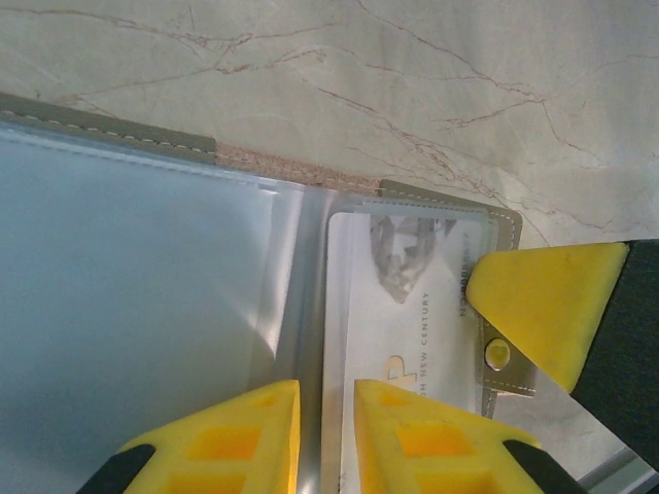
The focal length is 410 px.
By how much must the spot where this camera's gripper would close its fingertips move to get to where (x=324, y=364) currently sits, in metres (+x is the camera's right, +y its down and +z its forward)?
(-0.001, -0.007, 0.006)

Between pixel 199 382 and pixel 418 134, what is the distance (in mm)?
84

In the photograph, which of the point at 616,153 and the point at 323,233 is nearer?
the point at 323,233

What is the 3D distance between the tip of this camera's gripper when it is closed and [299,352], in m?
0.013

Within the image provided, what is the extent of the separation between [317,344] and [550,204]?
0.329ft

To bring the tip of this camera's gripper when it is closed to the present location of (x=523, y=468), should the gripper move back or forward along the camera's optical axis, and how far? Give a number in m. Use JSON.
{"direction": "back", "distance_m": 0.037}

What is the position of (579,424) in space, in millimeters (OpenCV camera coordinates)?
(110, 76, 172)

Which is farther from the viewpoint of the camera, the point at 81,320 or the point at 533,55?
the point at 533,55

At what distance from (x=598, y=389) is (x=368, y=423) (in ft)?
0.168

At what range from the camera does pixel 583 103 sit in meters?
0.144

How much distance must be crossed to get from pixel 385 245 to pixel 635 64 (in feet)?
0.449

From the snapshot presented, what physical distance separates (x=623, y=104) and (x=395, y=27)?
11.1 cm

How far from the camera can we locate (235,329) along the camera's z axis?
0.289ft

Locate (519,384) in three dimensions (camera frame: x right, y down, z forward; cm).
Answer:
(6.2, 4.3, 12.7)

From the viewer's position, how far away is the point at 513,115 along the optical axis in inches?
5.03

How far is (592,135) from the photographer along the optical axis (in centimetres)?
14.9

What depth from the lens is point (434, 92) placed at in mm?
112

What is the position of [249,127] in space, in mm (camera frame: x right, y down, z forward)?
(-16, -27, 89)

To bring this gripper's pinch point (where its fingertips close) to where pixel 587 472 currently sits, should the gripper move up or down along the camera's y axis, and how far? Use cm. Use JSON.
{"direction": "down", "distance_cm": 6.7}

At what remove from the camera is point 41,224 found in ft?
0.223

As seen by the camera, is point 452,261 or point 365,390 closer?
point 365,390

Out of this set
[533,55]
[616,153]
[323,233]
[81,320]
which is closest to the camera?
[81,320]

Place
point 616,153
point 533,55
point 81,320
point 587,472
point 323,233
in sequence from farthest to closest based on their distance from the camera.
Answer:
point 587,472, point 616,153, point 533,55, point 323,233, point 81,320

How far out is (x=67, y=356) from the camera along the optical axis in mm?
74

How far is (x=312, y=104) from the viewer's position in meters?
0.096

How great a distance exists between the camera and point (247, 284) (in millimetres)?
88

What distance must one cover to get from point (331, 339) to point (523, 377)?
69mm
